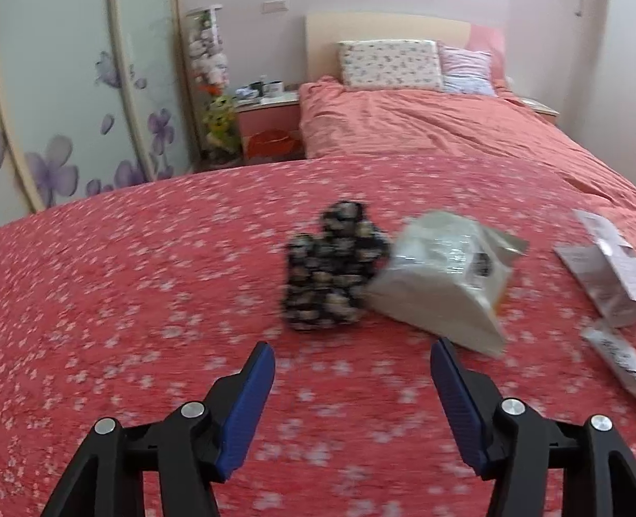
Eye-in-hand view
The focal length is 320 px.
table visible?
Yep.
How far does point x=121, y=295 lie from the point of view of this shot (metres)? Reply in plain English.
In camera coordinates, point x=121, y=295 has a depth of 0.240 m.
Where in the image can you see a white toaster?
No white toaster in view, so I can't say.
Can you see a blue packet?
Nope.
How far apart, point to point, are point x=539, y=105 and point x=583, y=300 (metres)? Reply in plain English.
Straight-line distance, point x=539, y=105 to point x=583, y=300: 2.681 m.
